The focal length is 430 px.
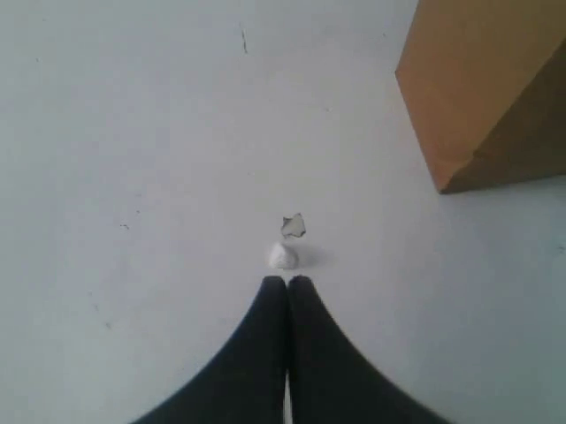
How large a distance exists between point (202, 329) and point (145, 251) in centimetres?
7.9

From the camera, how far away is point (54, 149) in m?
0.391

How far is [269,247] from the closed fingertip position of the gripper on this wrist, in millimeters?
236

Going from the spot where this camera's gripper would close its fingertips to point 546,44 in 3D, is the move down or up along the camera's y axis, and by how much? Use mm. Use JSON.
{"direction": "up", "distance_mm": 110}

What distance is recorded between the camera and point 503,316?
1.102 feet

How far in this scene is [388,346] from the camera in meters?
0.326

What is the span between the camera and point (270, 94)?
0.423 m

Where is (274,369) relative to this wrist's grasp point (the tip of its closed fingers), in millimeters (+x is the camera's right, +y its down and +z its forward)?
(-3, -2, -45)

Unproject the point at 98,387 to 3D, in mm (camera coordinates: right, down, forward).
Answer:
(-128, 137, 308)

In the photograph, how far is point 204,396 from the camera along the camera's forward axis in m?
0.065

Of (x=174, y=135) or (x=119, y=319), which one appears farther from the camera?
(x=174, y=135)

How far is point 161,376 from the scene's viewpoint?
0.313 meters

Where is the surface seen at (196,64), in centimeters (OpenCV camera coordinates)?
(-8.5, -12.8, 43.7)

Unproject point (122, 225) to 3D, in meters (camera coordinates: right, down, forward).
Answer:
(-0.132, 0.027, 0.361)

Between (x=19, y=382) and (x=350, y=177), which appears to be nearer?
(x=19, y=382)

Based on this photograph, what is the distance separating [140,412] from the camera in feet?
0.994

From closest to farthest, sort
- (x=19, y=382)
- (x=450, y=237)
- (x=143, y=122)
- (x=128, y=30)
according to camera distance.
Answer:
(x=19, y=382), (x=450, y=237), (x=143, y=122), (x=128, y=30)

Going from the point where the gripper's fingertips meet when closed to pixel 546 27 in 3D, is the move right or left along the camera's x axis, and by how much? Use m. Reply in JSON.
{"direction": "right", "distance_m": 0.136}

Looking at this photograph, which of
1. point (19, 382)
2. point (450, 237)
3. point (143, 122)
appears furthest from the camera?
point (143, 122)

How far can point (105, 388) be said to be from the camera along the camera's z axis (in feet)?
1.012

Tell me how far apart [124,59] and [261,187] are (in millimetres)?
199

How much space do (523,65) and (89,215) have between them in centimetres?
33.1

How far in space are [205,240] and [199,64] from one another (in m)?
0.187

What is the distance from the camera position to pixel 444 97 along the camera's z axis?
345 millimetres

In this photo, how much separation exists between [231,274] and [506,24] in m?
0.252

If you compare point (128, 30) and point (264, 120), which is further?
point (128, 30)

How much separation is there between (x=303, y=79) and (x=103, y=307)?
272 mm
